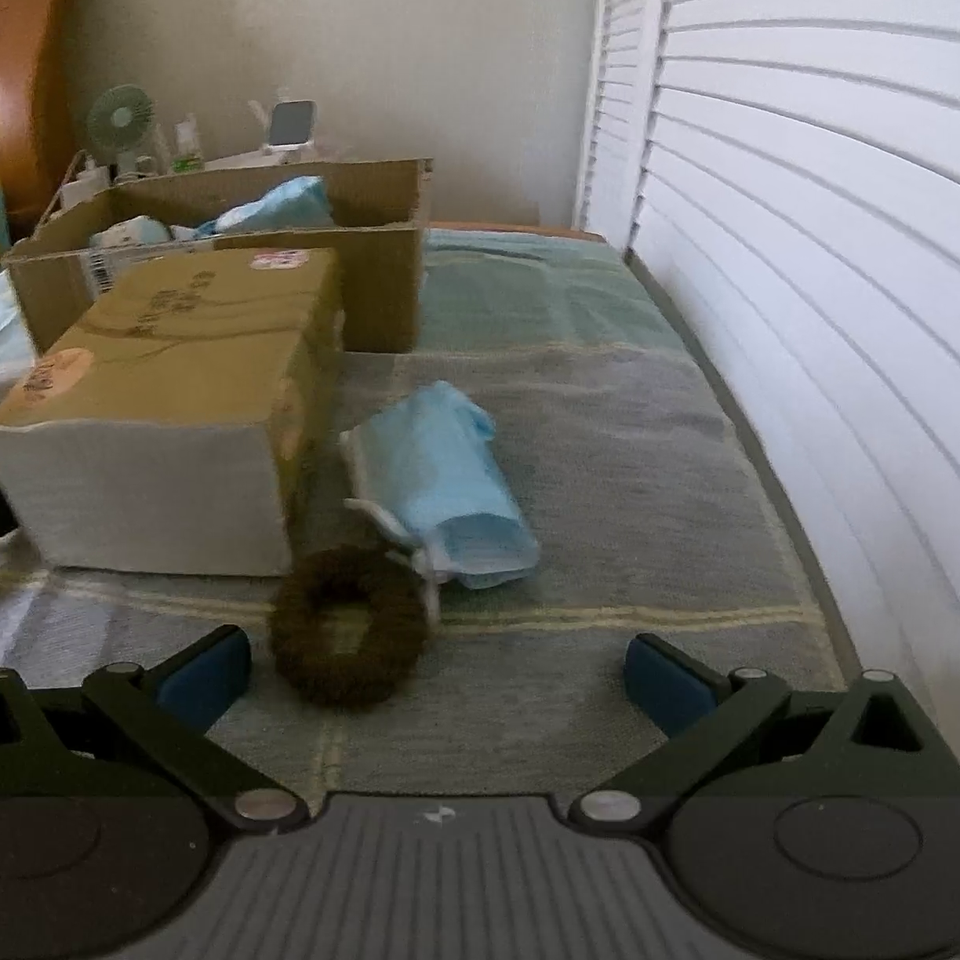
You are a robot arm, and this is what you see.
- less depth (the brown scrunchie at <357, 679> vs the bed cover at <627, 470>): The brown scrunchie.
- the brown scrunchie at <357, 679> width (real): 4cm.
